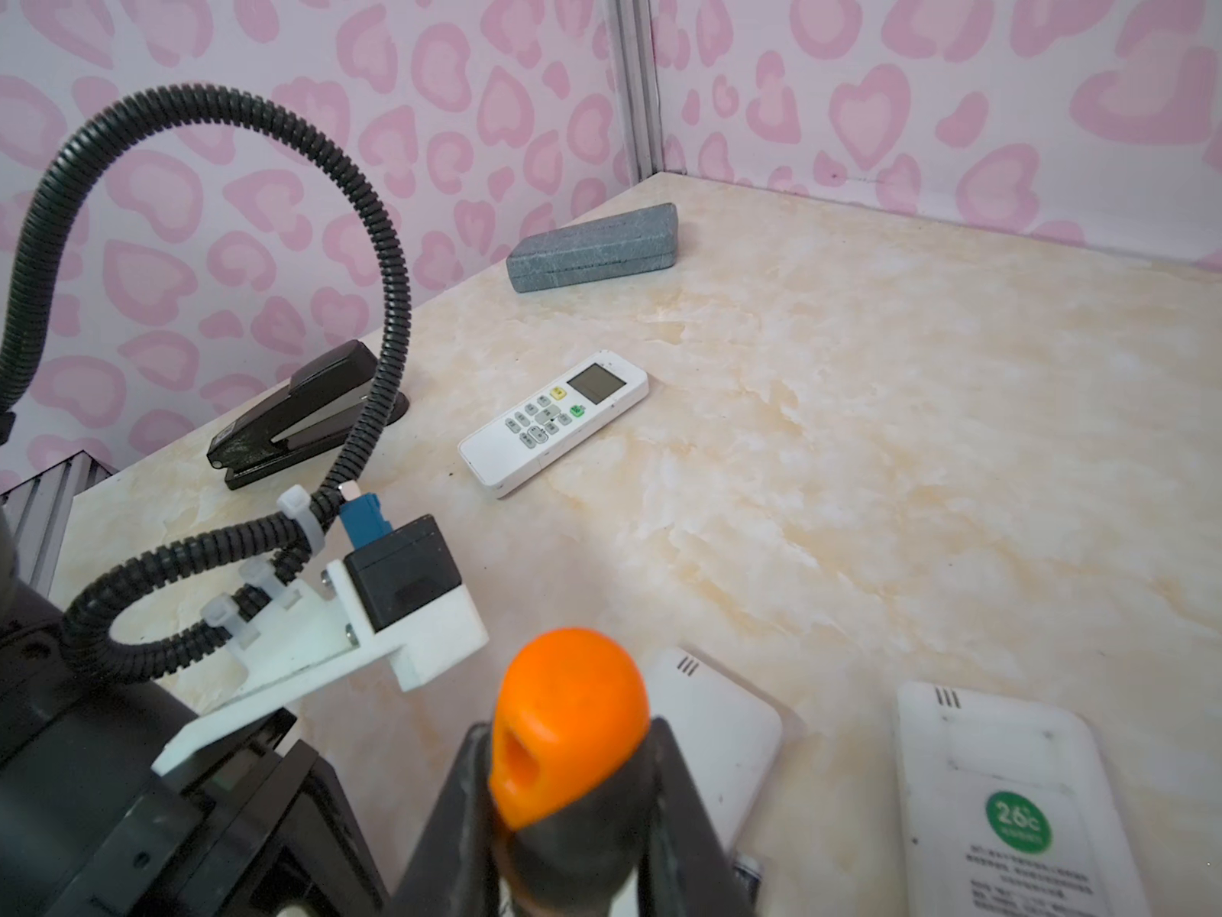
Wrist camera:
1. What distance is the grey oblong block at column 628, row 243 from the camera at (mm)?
About 456 millimeters
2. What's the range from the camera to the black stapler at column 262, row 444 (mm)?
About 401 millimeters
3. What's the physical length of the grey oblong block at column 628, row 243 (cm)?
About 16.0 centimeters
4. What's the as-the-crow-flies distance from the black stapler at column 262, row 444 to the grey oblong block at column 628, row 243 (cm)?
About 34.3 centimeters
